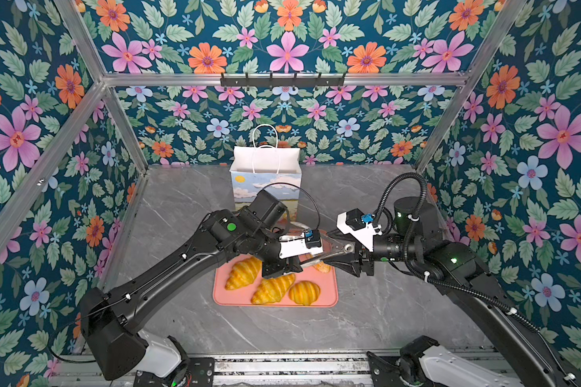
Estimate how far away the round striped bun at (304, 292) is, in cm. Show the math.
Edges: (291, 285), (318, 299)
True span: about 8.9 cm
Span in pixels = sqrt((318 - 291)^2 + (299 - 285)^2) = 30 px
Focal length: about 290 px
Depth = focal length * true span / span in pixels = 290 * 8.9 / 30 = 86.0 cm
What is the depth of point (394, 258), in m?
0.570
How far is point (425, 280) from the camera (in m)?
0.488
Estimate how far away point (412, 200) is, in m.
0.546
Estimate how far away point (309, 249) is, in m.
0.600
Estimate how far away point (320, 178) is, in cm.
120.2
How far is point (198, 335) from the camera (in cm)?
82.6
